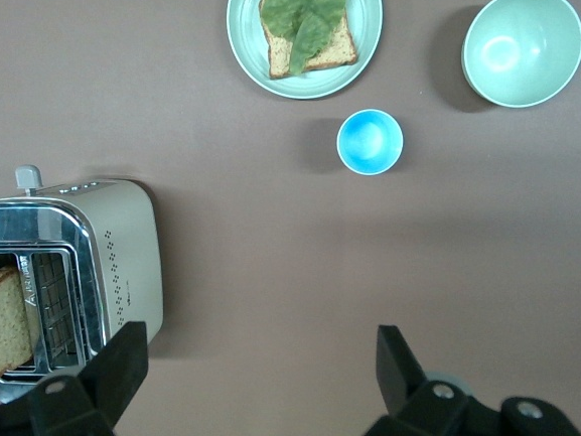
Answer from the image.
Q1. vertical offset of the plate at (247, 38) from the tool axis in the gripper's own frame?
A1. up: 242mm

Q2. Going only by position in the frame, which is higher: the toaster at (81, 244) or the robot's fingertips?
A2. the toaster at (81, 244)

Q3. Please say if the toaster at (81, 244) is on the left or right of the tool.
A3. left

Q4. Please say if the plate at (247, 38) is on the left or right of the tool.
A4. left

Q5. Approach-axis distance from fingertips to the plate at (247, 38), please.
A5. ~372mm

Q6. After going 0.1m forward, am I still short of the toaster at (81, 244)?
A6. yes

